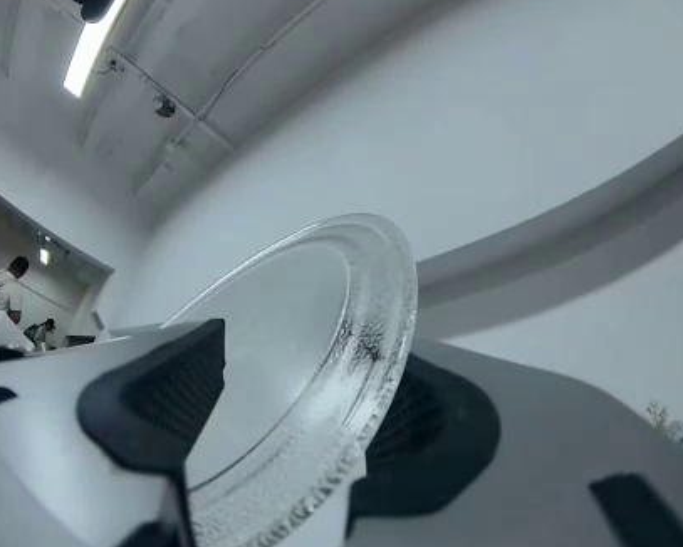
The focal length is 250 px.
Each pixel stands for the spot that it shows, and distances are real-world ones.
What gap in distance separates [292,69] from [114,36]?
62.56 inches

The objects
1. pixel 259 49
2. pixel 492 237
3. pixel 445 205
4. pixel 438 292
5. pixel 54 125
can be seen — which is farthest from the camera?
pixel 54 125

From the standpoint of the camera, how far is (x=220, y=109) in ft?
5.155

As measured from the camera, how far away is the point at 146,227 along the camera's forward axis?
243.4cm

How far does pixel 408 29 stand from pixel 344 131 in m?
0.906

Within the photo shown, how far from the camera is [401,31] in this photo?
1.130m

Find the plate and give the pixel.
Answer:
[304,341]

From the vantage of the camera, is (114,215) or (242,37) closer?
(242,37)

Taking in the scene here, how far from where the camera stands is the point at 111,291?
6.613 ft

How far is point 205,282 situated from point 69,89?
6.501ft

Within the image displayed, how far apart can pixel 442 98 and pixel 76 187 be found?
3.310 meters

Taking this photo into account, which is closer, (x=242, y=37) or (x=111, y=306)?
(x=242, y=37)

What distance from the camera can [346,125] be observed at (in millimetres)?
1050

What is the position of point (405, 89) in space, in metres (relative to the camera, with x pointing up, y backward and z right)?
(0.754, -0.904, 0.309)

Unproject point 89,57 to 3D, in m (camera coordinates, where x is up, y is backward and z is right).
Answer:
(1.385, -0.758, -1.682)

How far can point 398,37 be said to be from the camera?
1123 mm

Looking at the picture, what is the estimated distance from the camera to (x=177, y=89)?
1444mm

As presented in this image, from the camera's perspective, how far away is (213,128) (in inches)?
67.15
